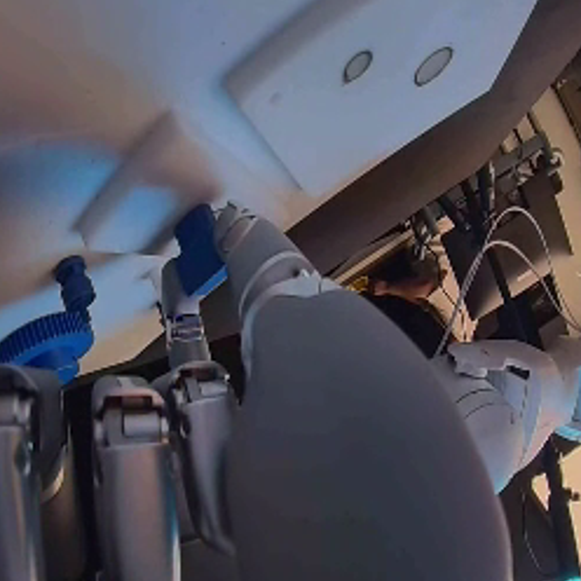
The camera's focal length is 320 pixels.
What's the range from the camera to point (242, 73)?
~3.5 inches

Tell me the distance from the camera to point (298, 57).
~3.4 inches

Depth estimate for point (209, 268), please.
~5.0 inches

